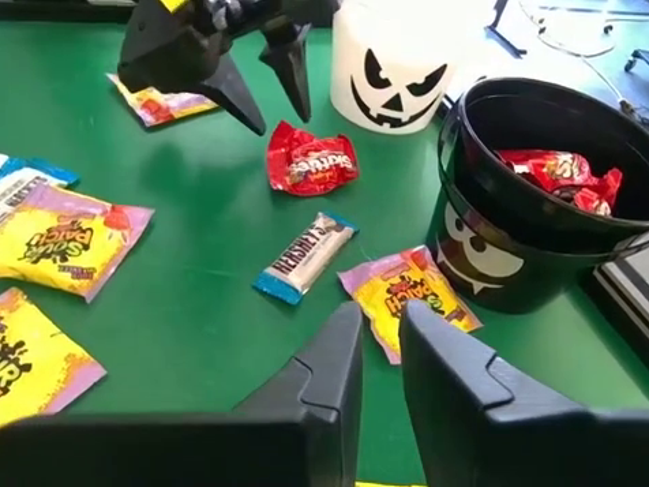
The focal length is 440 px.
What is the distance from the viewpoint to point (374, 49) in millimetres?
378

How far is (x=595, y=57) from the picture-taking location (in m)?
3.13

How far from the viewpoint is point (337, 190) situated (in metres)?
0.38

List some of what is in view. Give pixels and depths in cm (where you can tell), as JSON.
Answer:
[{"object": "black bucket", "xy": [554, 190]}, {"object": "white bucket", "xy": [406, 66], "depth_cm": 38.1}, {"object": "scattered yellow-and-pink packets", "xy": [51, 235], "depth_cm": 28.7}]

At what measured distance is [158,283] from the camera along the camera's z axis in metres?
0.29

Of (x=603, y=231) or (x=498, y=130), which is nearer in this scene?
(x=603, y=231)

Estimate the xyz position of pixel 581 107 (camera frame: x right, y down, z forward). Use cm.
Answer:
(18.9, -10.0, 31.6)

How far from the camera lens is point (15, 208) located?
0.29 metres

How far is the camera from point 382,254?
0.34m

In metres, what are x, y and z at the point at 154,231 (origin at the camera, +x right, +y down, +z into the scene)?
(-0.118, -0.009, 0.314)

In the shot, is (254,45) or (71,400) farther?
(254,45)

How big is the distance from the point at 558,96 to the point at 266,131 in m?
0.24

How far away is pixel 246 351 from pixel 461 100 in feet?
0.68

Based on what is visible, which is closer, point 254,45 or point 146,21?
point 146,21

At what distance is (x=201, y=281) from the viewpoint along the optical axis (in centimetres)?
29.3

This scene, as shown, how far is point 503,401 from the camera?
0.195ft

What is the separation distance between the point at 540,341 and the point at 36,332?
0.32 meters

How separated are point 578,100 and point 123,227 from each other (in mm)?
334
